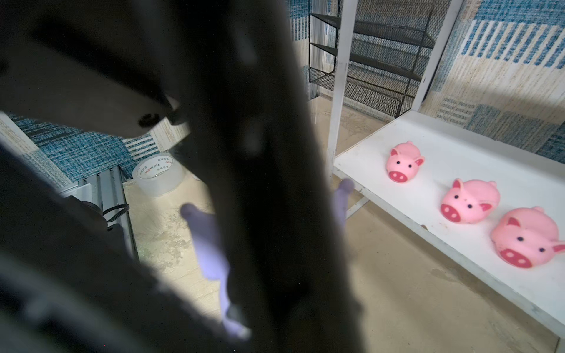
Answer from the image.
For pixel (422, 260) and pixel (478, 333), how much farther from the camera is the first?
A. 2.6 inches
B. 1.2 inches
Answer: A. 2.6 inches
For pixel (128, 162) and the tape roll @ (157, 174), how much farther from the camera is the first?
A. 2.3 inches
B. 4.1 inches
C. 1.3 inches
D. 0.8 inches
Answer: B. 4.1 inches
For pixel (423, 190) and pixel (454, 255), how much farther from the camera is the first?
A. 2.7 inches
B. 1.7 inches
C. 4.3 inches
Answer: B. 1.7 inches
